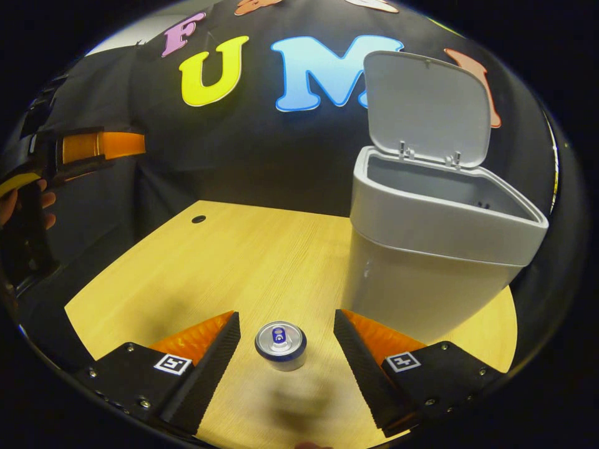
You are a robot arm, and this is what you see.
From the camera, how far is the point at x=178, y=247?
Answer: 50.5 centimetres
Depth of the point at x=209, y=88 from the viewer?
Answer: 42.5 centimetres
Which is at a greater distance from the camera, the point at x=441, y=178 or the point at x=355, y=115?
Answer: the point at x=355, y=115
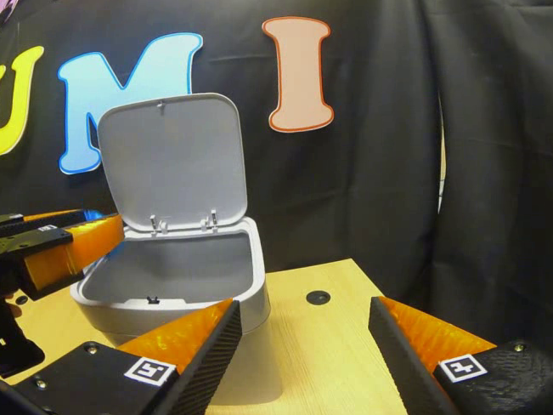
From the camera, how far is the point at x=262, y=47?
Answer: 47.8 centimetres
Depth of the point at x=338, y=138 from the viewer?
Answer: 59.6 centimetres
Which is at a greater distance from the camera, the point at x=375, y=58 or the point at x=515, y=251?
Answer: the point at x=375, y=58
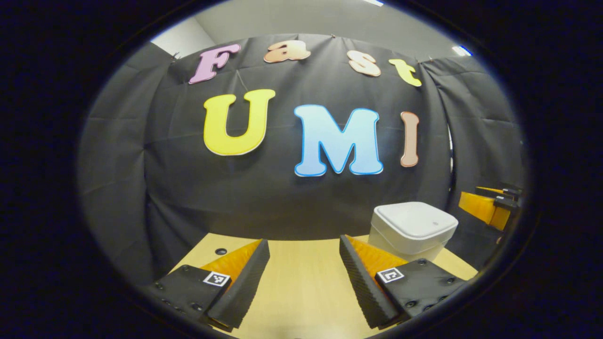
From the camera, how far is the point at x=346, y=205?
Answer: 64.5 centimetres
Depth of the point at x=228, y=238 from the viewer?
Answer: 62.4 centimetres
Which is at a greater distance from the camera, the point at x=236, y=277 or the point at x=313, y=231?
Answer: the point at x=313, y=231
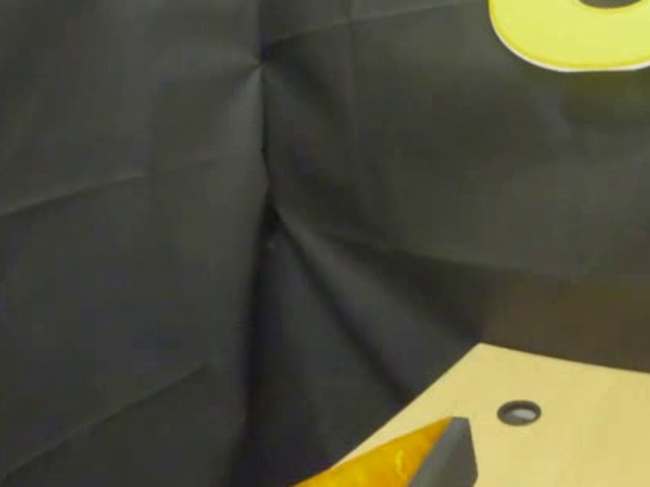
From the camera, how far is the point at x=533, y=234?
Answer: 60.0 centimetres
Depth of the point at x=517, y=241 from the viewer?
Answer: 62.2 centimetres
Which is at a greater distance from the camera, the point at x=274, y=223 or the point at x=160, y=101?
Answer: the point at x=274, y=223
